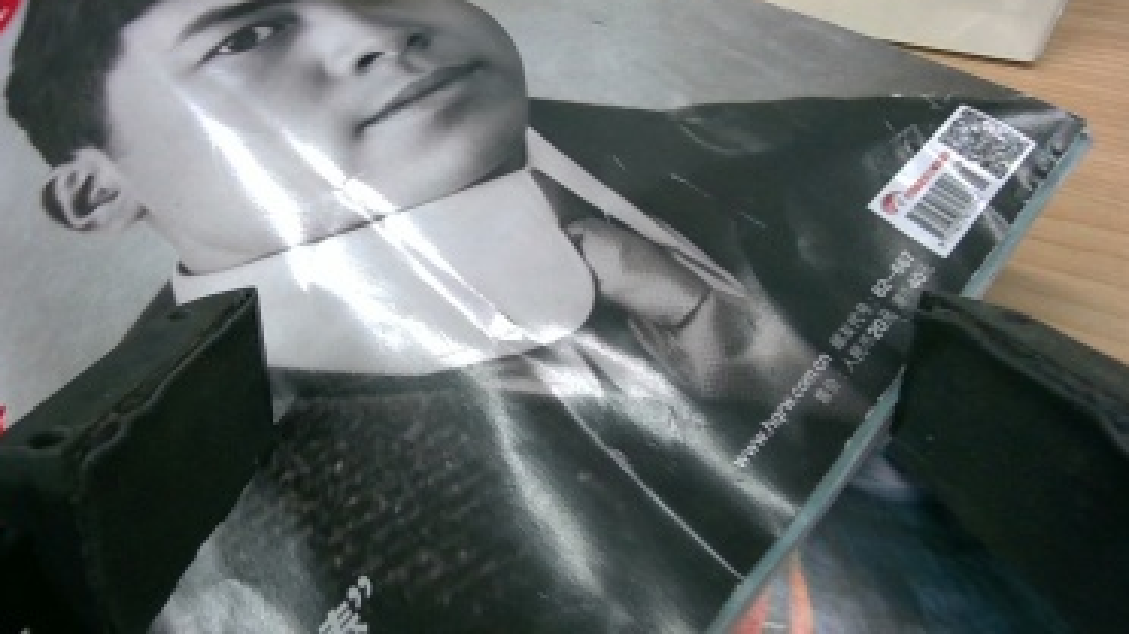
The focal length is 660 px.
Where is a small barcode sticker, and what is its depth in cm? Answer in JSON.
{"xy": [954, 180], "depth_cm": 11.0}
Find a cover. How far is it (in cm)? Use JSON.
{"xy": [487, 283], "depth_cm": 10.6}
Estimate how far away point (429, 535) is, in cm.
8.7
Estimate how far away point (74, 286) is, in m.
0.123
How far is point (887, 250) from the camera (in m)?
0.103
